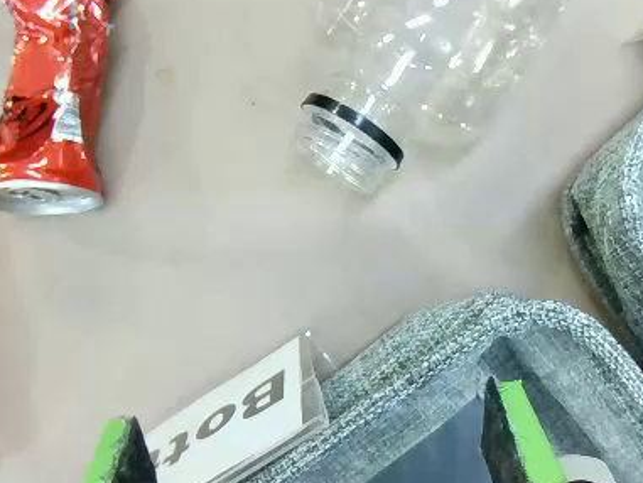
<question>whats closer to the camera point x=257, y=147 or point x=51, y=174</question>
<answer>point x=51, y=174</answer>
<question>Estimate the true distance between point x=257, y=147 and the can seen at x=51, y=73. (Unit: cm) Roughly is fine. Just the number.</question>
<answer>10</answer>
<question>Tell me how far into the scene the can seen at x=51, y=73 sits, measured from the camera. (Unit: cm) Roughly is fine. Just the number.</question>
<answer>23</answer>
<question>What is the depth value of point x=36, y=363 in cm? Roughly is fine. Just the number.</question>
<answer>26</answer>
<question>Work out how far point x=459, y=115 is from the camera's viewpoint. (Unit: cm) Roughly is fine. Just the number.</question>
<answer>24</answer>
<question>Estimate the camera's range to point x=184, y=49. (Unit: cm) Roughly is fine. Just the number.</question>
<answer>27</answer>
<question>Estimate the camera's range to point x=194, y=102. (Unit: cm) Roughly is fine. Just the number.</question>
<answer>27</answer>
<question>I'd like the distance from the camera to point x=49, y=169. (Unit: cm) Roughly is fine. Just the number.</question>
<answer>22</answer>
